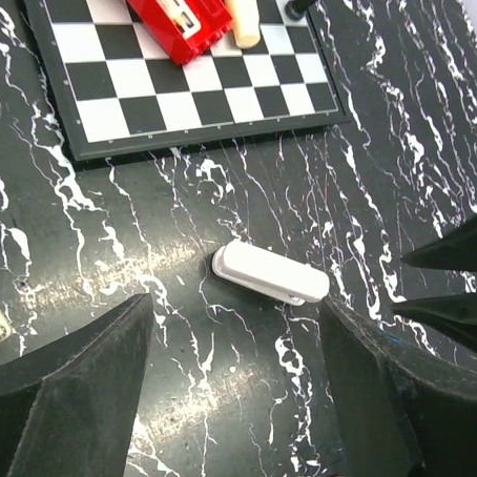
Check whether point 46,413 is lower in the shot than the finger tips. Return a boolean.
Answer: true
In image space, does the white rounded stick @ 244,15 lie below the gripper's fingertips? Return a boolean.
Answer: false
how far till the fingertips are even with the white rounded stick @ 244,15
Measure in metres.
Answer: 0.362 m
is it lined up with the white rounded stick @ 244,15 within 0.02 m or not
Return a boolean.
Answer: false
